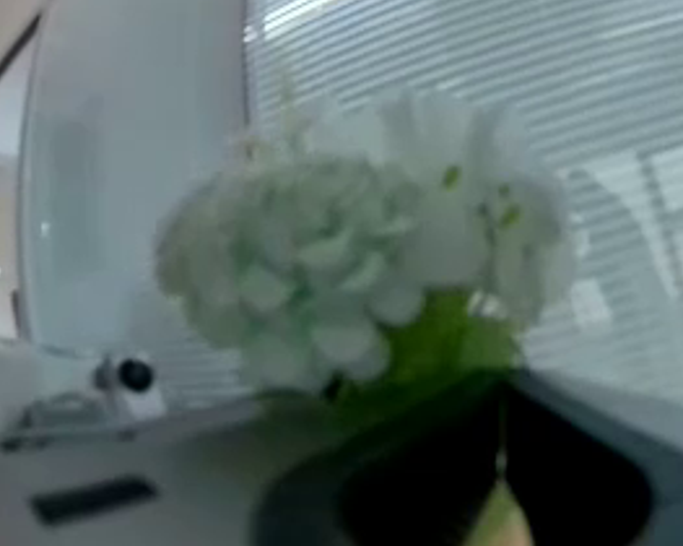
1. ok so the spot at x=442, y=66 and the spot at x=673, y=360, which one is further away from the camera in this shot
the spot at x=442, y=66
2. what is distance between the spot at x=564, y=308 and the spot at x=442, y=66
Roughly is fine. Write numbers in words.
forty centimetres
3. the depth at the spot at x=681, y=175? Roughly is fine. Write numbers in words.
thirty-six centimetres
4. Can you tell how far the spot at x=564, y=308 is from the camera? Roughly is fine. Write numbers in words.
forty-six centimetres
5. How far is the spot at x=398, y=87 away from the spot at x=198, y=118? Roughly is fine. Write numbers in words.
forty-three centimetres
6. I'd like to know the distance between the spot at x=673, y=360 and the spot at x=564, y=344. Roughly is fine. Write numbers in words.
fifteen centimetres
7. Guess how far the spot at x=198, y=118 is from the lens. Roughly is fine. Write numbers in words.
seventy-eight centimetres
8. depth of the spot at x=398, y=87
Roughly is fine. Write numbers in words.
fifty-six centimetres
